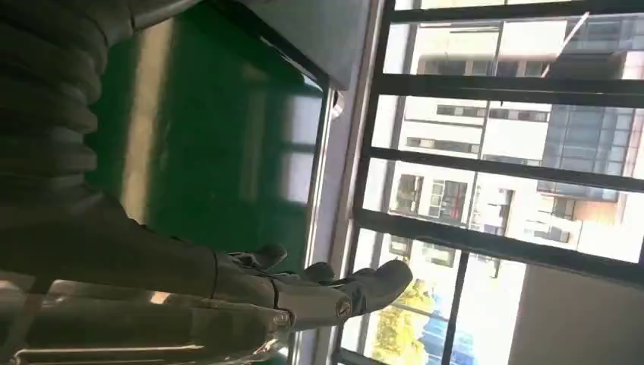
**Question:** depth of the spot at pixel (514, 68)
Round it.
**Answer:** 2.2 m, roughly.

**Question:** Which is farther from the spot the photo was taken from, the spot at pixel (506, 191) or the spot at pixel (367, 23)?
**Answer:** The spot at pixel (367, 23) is the farther one.

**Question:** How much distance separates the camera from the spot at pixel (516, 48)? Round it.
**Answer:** About 2.2 m from the camera.

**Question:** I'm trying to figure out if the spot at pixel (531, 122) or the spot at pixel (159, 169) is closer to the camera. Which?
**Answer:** That's the spot at pixel (159, 169).

